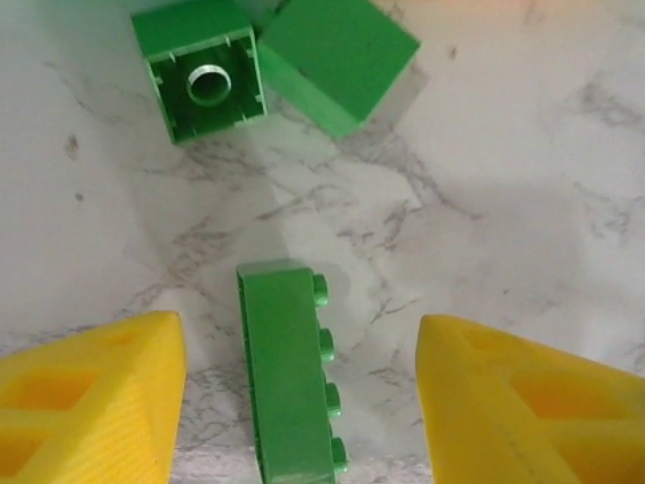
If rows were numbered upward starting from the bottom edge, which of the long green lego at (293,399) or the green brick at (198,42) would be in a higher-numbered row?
The green brick.
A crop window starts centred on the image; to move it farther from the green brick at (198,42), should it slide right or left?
Right.
